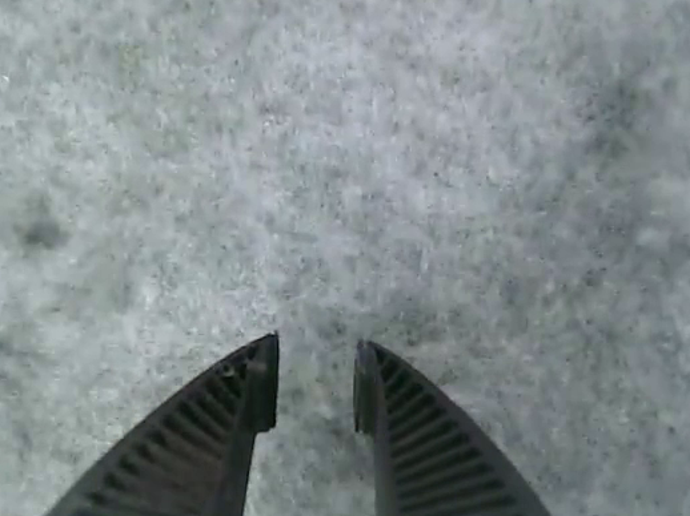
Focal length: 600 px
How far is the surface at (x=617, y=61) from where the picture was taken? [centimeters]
15.5 centimeters
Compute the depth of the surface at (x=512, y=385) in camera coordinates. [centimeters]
14.9 centimeters
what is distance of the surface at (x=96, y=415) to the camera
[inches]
5.7 inches
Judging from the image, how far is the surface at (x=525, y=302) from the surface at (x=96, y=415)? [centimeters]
10.9 centimeters
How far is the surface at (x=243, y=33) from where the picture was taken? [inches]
6.0 inches
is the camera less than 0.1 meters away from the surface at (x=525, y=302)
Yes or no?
no
